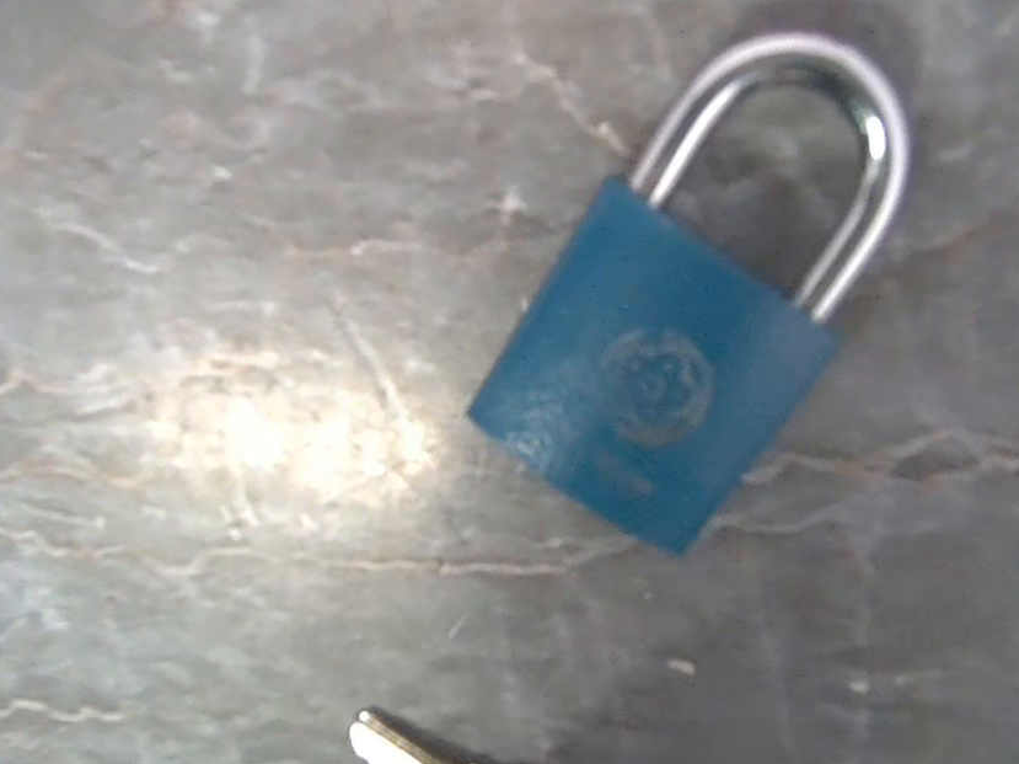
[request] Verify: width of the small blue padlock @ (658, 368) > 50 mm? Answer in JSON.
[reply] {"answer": false}
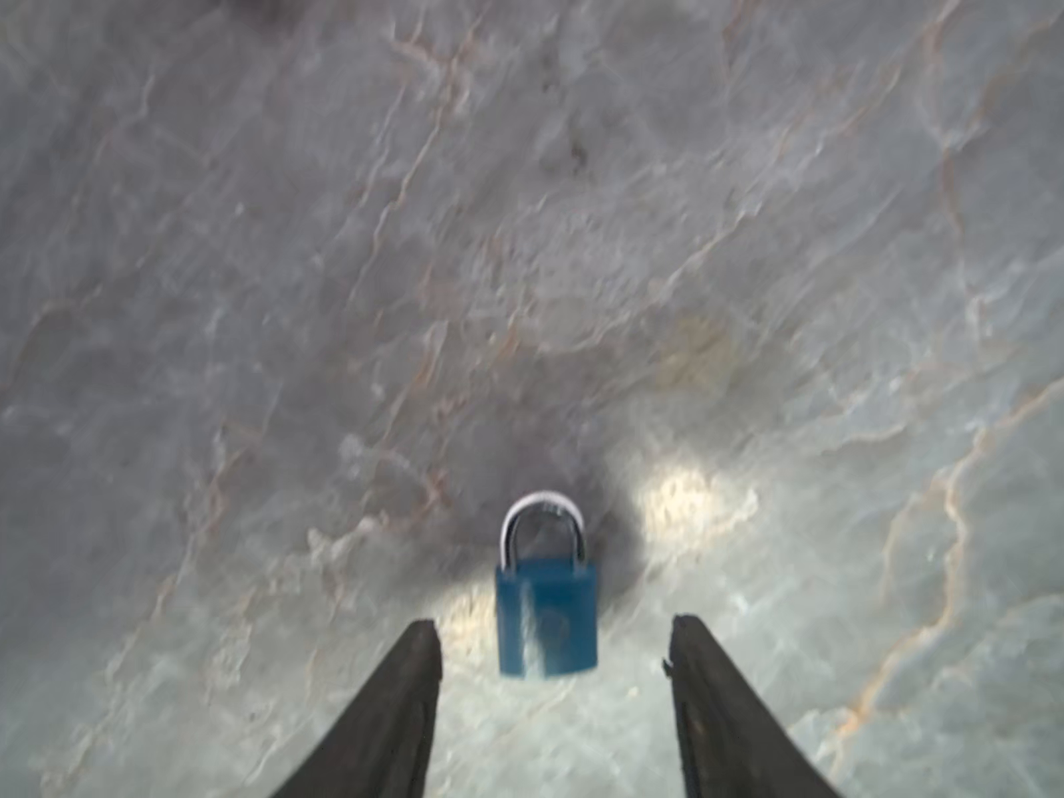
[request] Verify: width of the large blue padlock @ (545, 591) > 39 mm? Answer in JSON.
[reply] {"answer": false}
